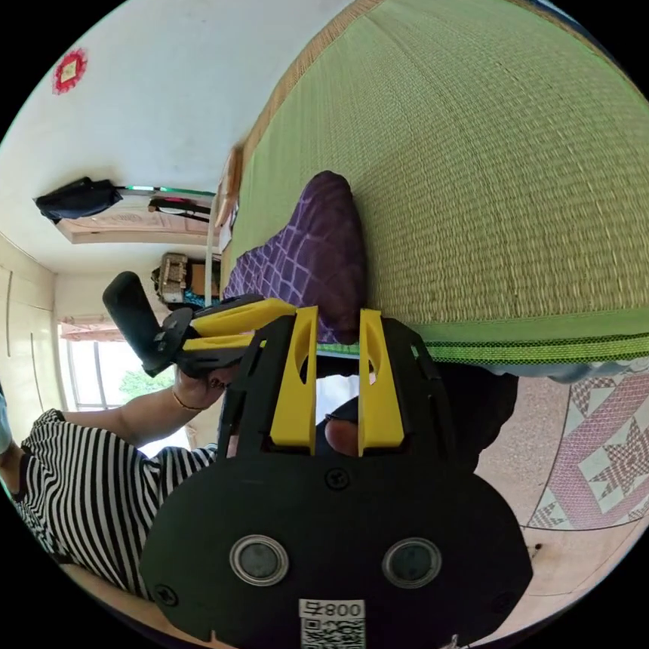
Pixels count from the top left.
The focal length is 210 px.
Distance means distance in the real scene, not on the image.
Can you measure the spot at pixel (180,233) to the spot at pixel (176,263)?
51.3cm

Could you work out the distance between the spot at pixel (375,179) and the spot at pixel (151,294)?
422.8cm

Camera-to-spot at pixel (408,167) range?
21.2cm

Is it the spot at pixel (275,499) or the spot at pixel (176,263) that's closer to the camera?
the spot at pixel (275,499)

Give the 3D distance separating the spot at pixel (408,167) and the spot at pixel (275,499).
32.0cm

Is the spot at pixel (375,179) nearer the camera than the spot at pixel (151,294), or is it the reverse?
the spot at pixel (375,179)

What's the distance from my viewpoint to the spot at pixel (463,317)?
17.6cm

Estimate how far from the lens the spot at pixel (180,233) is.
239.4cm

